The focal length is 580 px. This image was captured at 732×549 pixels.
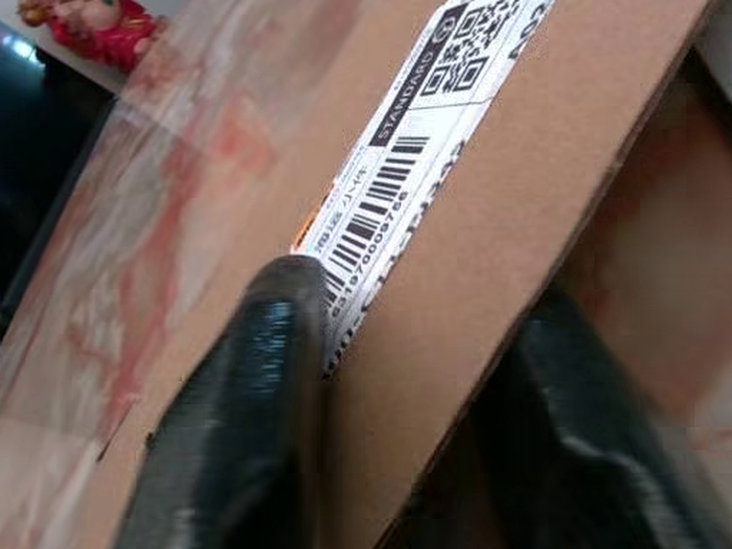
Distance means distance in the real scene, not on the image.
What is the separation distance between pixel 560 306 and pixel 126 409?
0.22 m

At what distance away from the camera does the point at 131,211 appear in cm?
41.5

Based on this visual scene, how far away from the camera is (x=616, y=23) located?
79mm

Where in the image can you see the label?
[459, 95]

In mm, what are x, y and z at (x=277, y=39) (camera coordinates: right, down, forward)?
(-48, -128, 313)

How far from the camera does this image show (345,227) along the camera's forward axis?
0.412 feet

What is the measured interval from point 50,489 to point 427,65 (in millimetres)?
270

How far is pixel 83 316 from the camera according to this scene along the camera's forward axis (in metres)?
0.39

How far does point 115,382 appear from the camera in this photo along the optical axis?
27.6 cm

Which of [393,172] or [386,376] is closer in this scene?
[386,376]

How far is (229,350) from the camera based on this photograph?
6.7 centimetres

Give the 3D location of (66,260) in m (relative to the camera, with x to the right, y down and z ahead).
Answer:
(-0.281, -0.013, 0.544)

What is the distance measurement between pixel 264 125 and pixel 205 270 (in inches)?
2.91

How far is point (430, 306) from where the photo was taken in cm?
8.4

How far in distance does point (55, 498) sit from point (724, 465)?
0.29m

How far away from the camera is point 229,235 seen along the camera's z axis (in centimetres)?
24.0

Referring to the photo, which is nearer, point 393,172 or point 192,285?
point 393,172

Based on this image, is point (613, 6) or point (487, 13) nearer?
point (613, 6)
